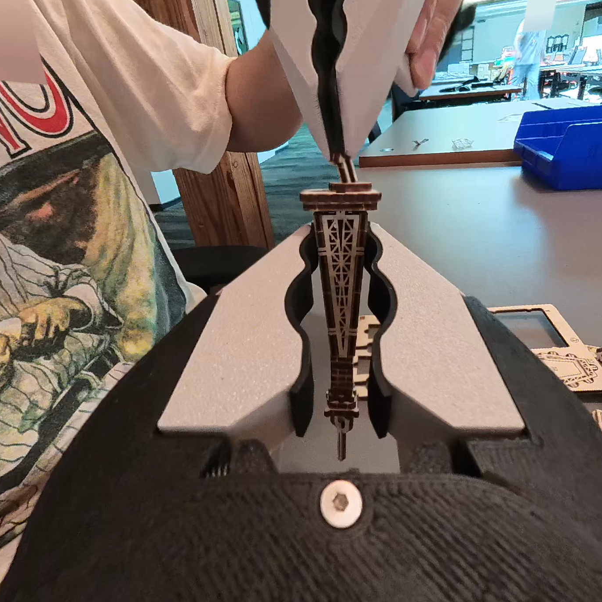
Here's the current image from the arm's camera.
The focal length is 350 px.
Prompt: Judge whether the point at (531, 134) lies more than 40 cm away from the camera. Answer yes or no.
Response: yes

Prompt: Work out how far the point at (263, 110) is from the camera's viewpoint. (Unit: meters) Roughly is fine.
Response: around 0.36 m

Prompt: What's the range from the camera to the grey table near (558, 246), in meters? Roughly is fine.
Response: around 0.36 m

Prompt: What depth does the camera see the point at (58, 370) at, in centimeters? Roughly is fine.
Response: around 29 cm

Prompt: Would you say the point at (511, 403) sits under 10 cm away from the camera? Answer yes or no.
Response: yes

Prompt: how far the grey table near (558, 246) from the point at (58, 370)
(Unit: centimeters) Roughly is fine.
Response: around 48 cm

